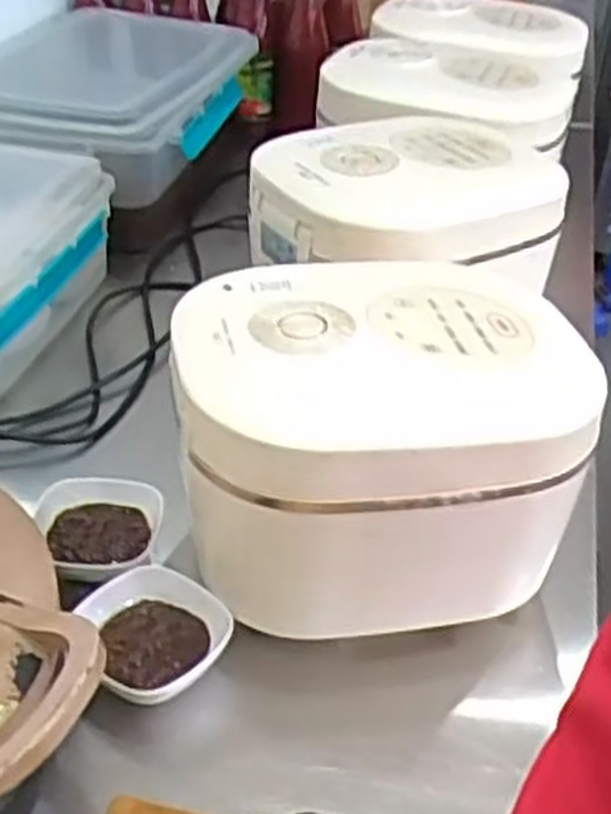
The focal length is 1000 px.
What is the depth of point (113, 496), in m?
0.748
